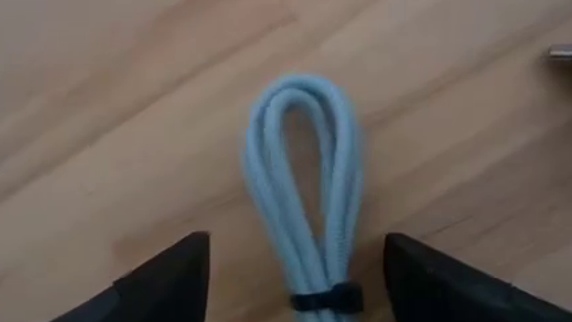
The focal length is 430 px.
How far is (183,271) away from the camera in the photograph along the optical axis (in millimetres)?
79

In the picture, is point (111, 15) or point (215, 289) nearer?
point (215, 289)

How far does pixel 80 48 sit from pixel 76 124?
24 mm

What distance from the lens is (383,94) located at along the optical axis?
115mm

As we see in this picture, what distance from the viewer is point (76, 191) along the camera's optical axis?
0.119 m

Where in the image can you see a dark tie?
[324,299]

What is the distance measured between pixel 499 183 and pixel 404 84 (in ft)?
0.110

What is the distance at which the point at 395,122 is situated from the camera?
113 mm

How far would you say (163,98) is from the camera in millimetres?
122

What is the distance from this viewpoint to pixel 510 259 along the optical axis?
4.05 inches

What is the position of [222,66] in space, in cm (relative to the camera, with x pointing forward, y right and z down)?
(12.1, -1.8, -2.6)

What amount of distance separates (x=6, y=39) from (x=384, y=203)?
125mm

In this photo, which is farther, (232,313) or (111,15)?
(111,15)

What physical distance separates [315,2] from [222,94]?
0.036 metres

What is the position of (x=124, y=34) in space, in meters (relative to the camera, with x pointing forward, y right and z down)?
(0.127, -0.048, -0.037)

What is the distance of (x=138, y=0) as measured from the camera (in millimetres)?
129

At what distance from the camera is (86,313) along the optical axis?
0.203ft

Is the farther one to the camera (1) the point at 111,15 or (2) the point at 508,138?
(1) the point at 111,15
